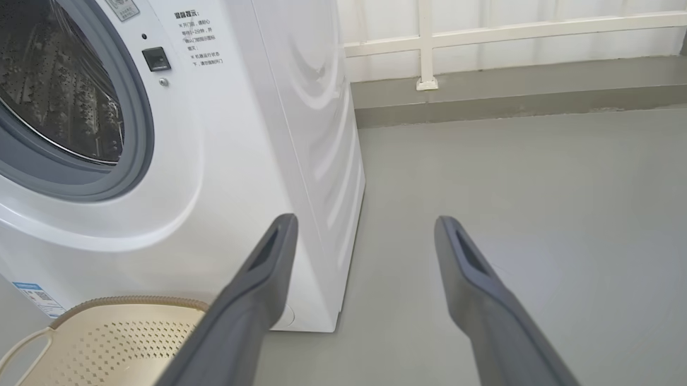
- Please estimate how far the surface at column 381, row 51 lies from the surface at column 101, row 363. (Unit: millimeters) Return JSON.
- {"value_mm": 934}
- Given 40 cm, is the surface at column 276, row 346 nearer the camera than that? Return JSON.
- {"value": false}
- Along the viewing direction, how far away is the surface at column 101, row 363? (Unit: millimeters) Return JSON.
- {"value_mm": 557}
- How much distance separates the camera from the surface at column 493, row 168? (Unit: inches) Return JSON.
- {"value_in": 31.5}
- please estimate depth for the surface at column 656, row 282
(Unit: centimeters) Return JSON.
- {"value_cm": 50.8}
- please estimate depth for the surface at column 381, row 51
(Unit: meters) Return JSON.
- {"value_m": 0.967}
